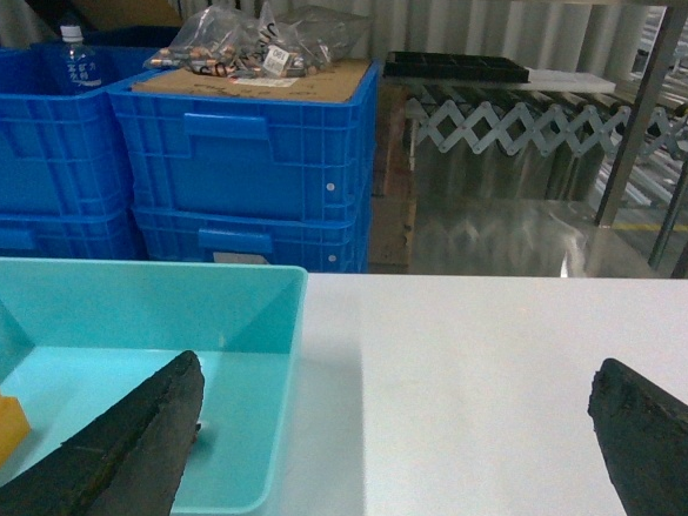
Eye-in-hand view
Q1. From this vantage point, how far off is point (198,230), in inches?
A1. Around 26 inches

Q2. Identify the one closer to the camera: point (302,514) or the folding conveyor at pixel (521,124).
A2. Point (302,514)

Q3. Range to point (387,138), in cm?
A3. Around 100 centimeters

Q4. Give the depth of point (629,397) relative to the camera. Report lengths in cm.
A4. Around 9 centimeters

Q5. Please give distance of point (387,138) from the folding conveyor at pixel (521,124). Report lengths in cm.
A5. Around 71 centimeters

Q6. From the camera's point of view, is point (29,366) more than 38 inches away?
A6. No

